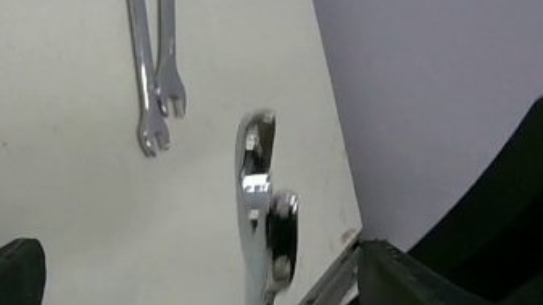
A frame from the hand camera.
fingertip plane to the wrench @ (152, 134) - 18.5 centimeters
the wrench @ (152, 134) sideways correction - 3.7 centimeters to the left
